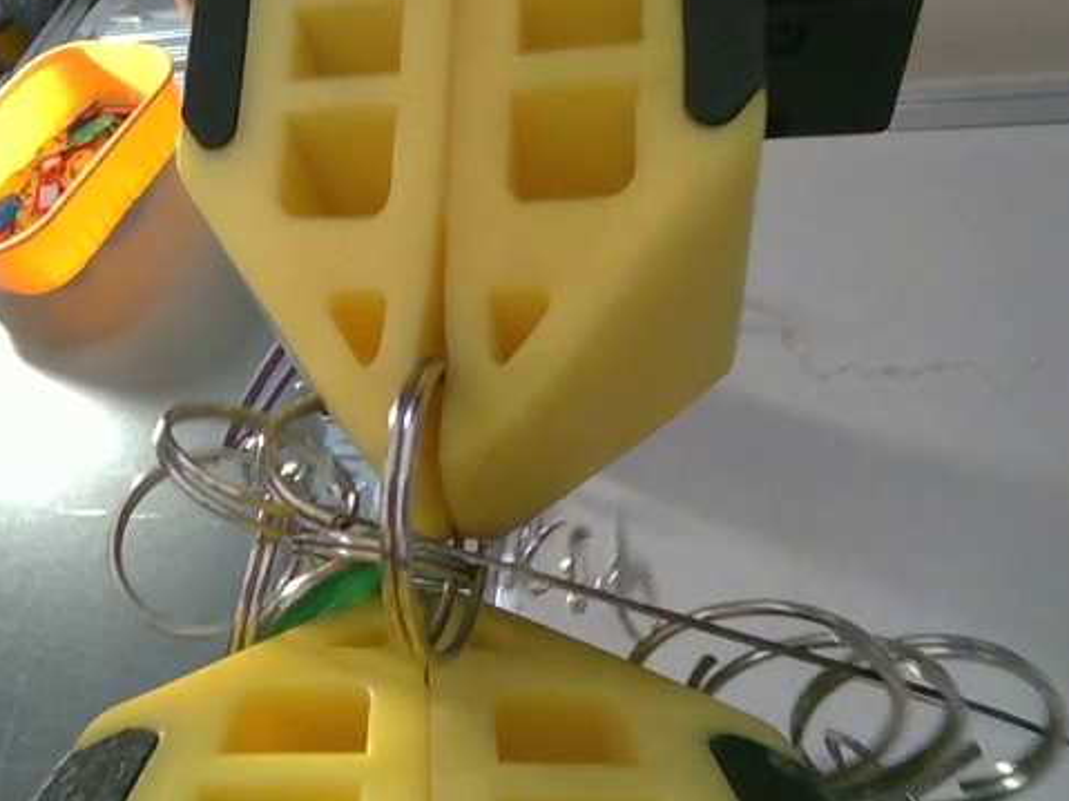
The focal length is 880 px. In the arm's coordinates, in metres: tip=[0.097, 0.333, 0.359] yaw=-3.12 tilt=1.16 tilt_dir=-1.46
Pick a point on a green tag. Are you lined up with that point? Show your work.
Green tag: at (351, 587)
Going straight down, the gripper lands at: (432, 634)
Error right in the image ~ -0.005 m
Error up in the image ~ 0.001 m
Image right, in the arm's axes = (cos(yaw), sin(yaw)) = (cos(-3.12), sin(-3.12)) = (-1.000, -0.022)
Image up, in the arm's axes = (-sin(yaw), cos(yaw)) = (0.022, -1.000)
Move = error right * image right + error up * image up = -0.005 * (-1.000, -0.022) + 0.001 * (0.022, -1.000) = (0.005, -0.001) m
Goal = tip + move = (0.097, 0.333) + (0.005, -0.001) = (0.102, 0.332) m
Distance to move = sqrt(0.005**2 + (-0.001)**2) = 0.005 m
Lined up (within 0.02 m)? 0.005 < 0.02, so yes
